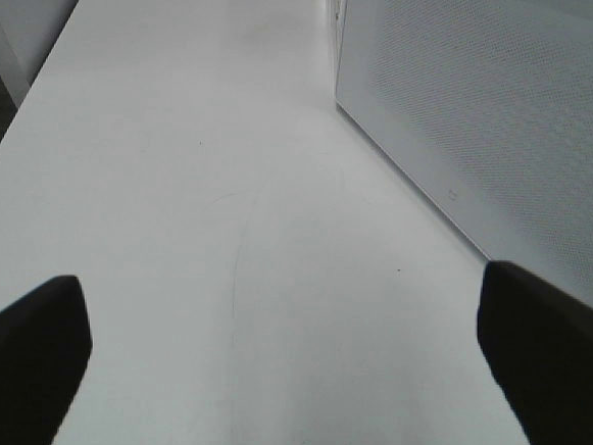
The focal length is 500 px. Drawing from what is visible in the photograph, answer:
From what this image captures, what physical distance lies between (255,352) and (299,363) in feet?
0.11

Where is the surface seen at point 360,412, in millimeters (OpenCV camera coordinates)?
(43, 129, 352)

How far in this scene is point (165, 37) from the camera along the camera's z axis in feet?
2.03

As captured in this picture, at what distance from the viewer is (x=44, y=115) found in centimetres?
52.5

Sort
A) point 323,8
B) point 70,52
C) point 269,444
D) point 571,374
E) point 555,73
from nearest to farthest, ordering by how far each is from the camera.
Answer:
point 571,374 < point 555,73 < point 269,444 < point 70,52 < point 323,8

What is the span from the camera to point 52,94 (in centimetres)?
54.6

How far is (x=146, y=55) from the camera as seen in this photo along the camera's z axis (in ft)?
1.95

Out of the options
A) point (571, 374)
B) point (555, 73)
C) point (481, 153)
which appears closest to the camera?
point (571, 374)

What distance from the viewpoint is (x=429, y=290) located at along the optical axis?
41.1cm

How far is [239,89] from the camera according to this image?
0.56 metres

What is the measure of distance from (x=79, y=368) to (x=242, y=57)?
532mm

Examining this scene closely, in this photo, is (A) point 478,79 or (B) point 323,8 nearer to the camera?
(A) point 478,79

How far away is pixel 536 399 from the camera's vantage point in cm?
10.4

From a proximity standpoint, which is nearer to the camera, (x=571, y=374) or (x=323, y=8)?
(x=571, y=374)

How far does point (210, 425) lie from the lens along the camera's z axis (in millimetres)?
343

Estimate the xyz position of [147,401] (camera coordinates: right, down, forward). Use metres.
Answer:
(-0.102, 0.122, 0.351)

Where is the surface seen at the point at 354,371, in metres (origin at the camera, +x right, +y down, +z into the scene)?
(0.042, 0.106, 0.369)

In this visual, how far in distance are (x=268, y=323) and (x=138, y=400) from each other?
0.345 feet

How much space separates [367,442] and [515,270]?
26.3 cm

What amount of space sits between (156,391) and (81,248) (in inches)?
5.70

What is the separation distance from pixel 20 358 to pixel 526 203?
0.34 metres

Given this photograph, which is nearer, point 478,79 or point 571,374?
point 571,374

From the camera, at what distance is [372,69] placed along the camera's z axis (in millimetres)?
454
